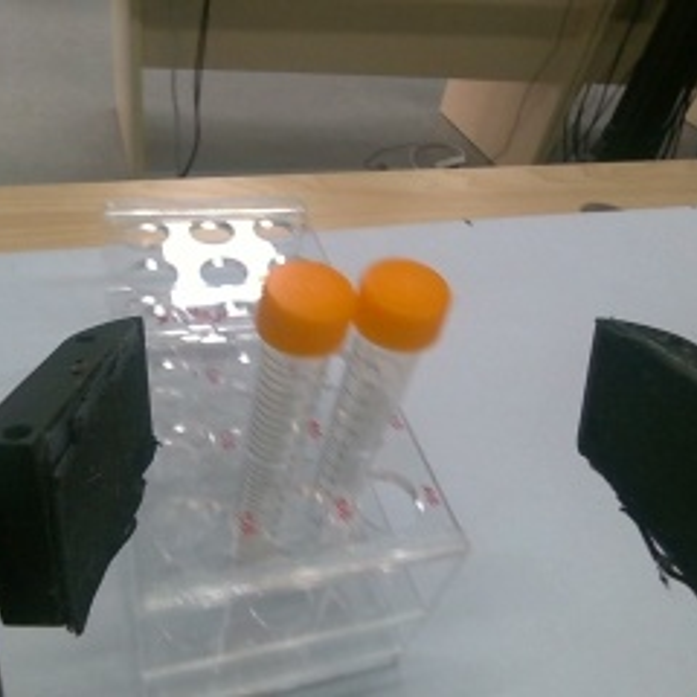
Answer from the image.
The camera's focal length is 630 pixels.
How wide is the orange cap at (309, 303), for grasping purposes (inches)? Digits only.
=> 0.7
